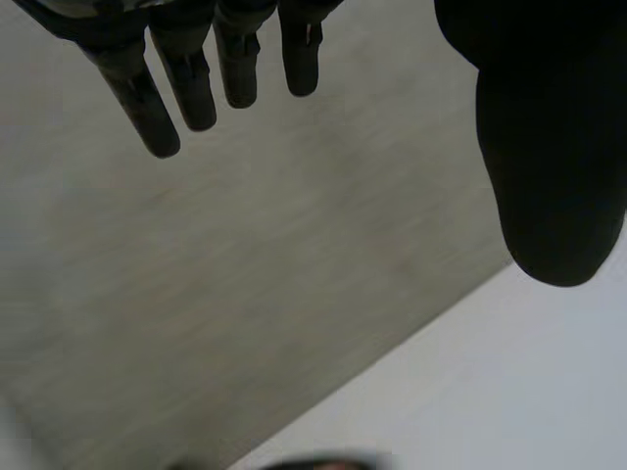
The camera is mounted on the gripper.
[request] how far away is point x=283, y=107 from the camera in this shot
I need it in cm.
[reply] 63.1 centimeters
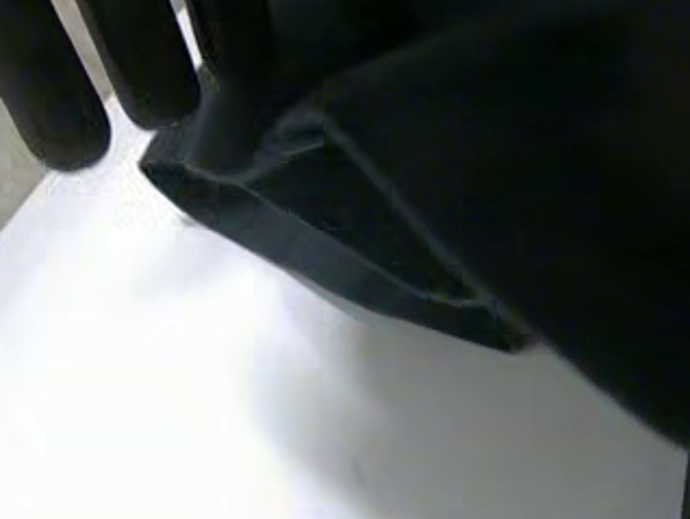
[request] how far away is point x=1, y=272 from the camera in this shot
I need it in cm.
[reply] 56.1 centimeters
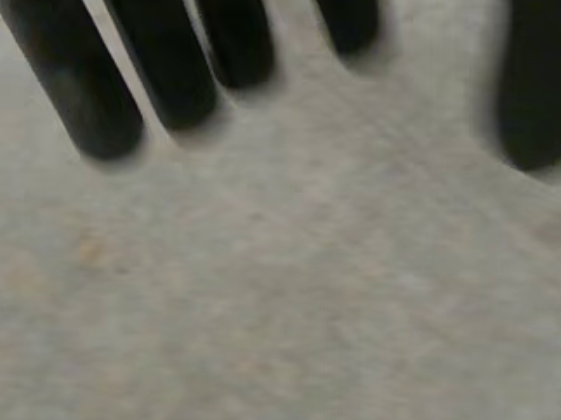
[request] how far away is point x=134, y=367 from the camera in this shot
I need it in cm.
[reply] 58.3 centimeters
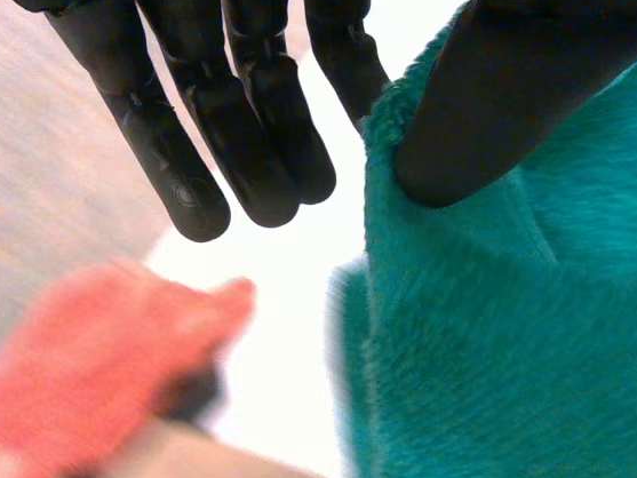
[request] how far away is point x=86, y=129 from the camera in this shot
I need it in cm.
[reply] 53.9 centimeters
